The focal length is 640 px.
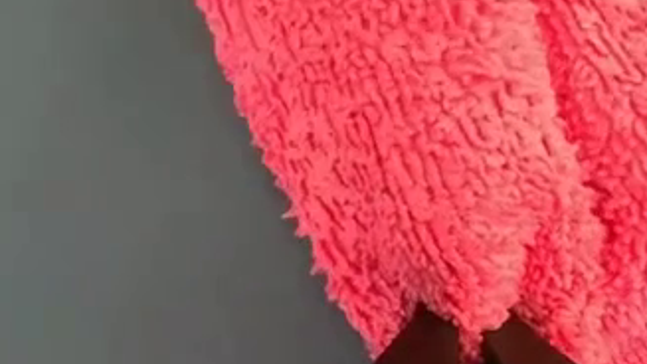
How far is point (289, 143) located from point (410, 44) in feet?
0.089

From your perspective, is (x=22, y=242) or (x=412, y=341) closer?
(x=412, y=341)

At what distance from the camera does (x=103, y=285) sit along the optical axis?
0.120 metres

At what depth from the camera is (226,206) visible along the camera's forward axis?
4.73 inches

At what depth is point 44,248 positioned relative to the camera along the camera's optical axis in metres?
0.123

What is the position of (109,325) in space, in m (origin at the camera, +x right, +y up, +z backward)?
(-0.038, -0.026, -0.118)

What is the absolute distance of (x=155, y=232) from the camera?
121 millimetres

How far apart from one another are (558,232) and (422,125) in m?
0.029

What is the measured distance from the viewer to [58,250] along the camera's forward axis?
0.403 feet

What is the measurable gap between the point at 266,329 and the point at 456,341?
0.131ft

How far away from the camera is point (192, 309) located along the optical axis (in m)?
0.117

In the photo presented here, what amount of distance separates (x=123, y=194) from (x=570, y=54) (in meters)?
0.086

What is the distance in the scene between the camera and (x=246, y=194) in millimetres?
120

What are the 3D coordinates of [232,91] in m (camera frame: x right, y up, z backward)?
(-0.017, 0.017, -0.125)

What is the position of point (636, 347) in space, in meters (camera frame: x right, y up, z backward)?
(0.054, -0.028, -0.103)

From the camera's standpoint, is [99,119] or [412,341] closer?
[412,341]

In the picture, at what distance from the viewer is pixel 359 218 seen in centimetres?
10.8

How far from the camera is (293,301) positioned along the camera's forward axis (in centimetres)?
11.5

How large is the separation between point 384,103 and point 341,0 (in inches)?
0.83

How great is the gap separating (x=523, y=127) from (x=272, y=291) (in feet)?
0.171
